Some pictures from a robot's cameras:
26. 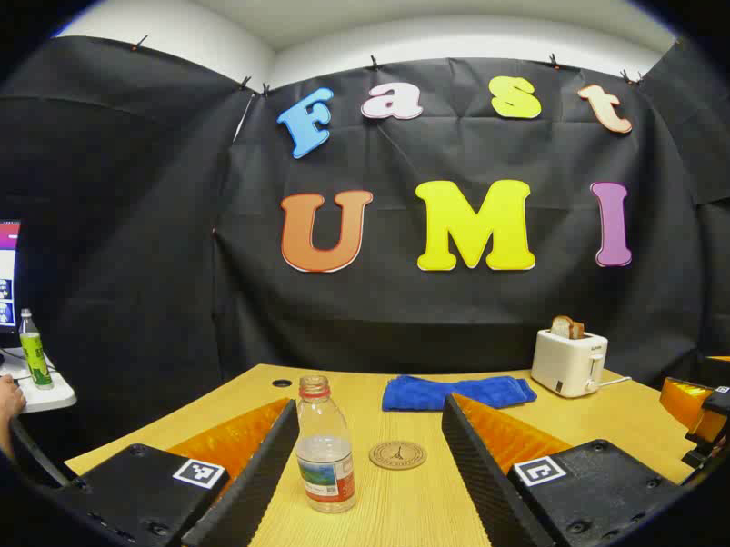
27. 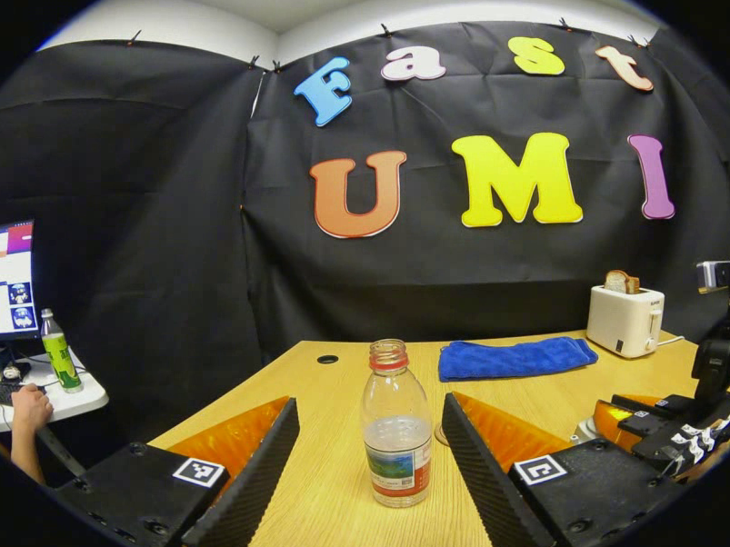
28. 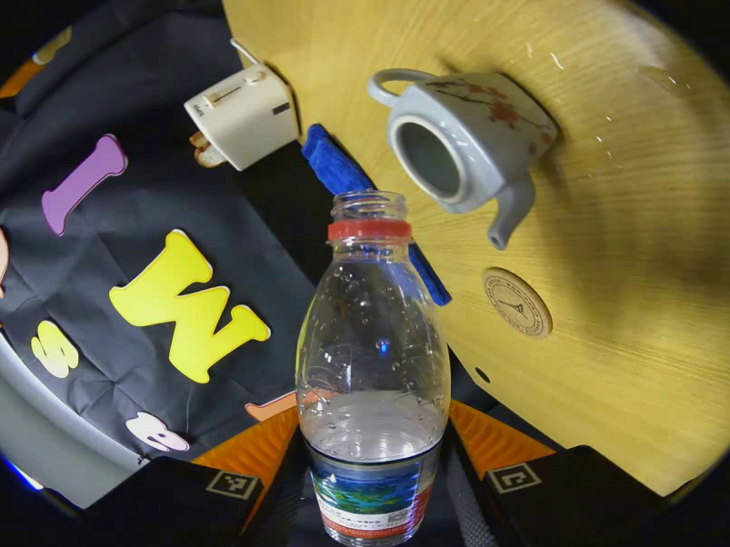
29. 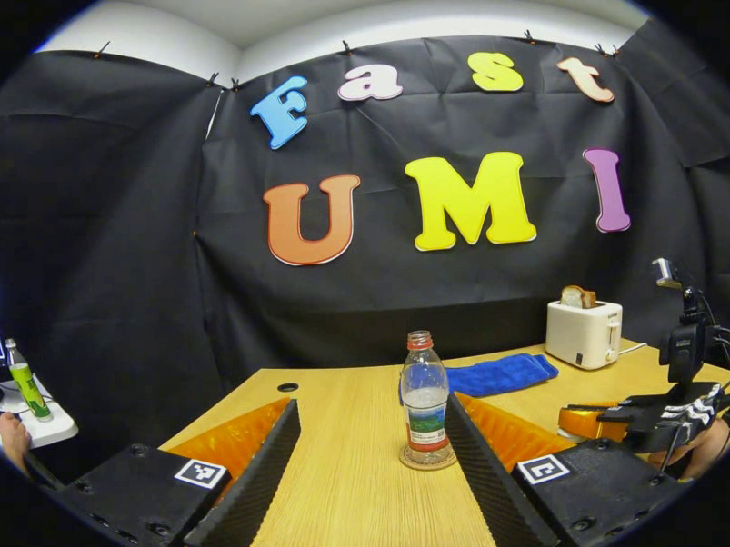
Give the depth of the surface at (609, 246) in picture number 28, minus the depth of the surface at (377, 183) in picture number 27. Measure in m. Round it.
-0.65 meters
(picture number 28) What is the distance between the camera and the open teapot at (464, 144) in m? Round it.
0.08 meters
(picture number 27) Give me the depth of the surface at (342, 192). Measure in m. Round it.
0.79 meters
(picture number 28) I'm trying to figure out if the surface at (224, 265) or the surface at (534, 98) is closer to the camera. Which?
The surface at (534, 98)
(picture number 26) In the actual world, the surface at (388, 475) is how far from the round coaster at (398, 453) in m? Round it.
0.05 meters
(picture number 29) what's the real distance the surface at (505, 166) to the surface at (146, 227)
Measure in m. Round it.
1.04 meters
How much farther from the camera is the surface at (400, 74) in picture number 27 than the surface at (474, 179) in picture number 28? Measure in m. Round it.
0.65 meters
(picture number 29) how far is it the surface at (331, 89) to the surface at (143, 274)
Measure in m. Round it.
0.90 meters
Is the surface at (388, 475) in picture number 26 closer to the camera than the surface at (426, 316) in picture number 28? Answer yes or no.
No
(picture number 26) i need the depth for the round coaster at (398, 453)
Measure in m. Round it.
0.35 meters
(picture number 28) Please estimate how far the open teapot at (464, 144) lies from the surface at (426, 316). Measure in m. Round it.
0.07 meters
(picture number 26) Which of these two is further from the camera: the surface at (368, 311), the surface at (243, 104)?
The surface at (243, 104)
